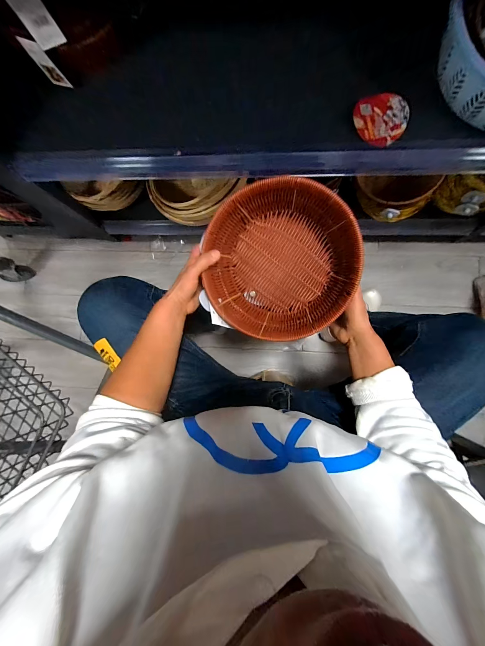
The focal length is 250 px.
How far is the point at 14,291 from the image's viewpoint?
0.914 metres

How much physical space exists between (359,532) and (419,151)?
2.561 ft

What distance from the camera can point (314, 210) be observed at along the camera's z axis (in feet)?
1.269

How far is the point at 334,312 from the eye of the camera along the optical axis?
0.380 metres

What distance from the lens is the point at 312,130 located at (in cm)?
64.3

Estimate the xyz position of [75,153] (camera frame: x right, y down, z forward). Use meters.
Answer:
(-0.413, -0.420, 0.606)

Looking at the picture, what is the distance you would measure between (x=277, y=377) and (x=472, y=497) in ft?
1.763

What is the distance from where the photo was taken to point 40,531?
0.537ft

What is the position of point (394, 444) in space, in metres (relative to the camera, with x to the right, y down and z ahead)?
(0.205, 0.165, 0.332)

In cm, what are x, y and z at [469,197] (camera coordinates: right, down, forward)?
(55.7, -30.8, 60.3)

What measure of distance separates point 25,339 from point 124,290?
744 mm

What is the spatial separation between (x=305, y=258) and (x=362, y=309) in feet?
0.423

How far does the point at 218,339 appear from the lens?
852 millimetres

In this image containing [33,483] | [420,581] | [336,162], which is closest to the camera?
[420,581]

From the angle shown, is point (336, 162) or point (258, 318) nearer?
point (258, 318)

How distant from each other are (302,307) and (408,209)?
0.488 meters

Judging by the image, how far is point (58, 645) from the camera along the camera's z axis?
0.115 metres

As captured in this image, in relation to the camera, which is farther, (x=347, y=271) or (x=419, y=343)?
(x=419, y=343)

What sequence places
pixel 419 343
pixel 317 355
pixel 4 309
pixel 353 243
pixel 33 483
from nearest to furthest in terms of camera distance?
pixel 33 483 < pixel 353 243 < pixel 419 343 < pixel 4 309 < pixel 317 355

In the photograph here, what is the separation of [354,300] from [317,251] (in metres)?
0.104

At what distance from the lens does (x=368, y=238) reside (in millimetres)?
844

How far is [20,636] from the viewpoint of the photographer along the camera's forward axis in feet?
0.372

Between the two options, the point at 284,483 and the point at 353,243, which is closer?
the point at 284,483
